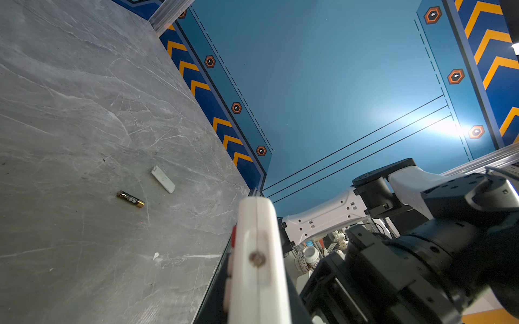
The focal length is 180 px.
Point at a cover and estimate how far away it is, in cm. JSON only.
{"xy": [162, 179], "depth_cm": 38.3}
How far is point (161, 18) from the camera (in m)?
0.69
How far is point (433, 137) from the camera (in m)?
0.64
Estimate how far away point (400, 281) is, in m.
0.11
